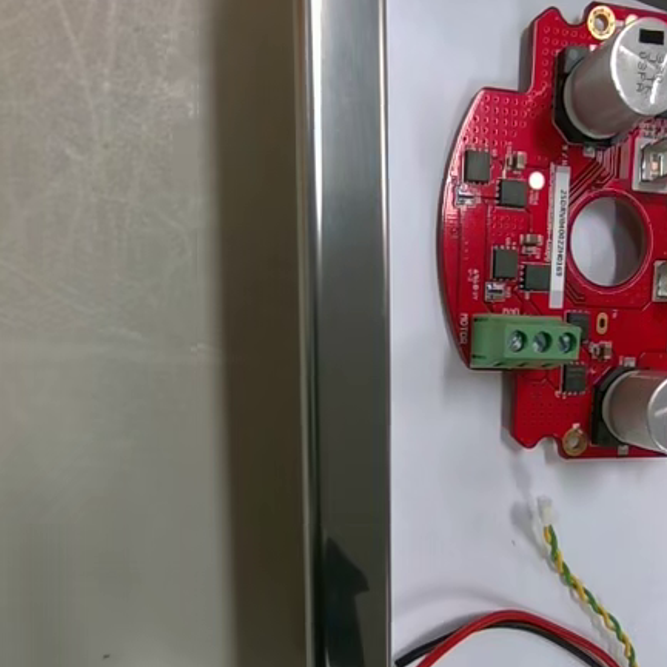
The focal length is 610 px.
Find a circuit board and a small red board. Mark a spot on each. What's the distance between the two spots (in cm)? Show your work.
Circuit board: pixel (512, 194), depth ~ 13.3 cm
Small red board: pixel (470, 225), depth ~ 13.2 cm
Offset across the image ~ 1.2 cm
Depth offset = 13.3 - 13.2 = 0.1 cm
Total distance = sqrt(offset across the image**2 + depth offset**2) = sqrt(1.2**2 + 0.1**2) = 1.2 cm
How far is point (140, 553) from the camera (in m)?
0.104
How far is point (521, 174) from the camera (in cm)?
13.4
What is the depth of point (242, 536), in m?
0.111
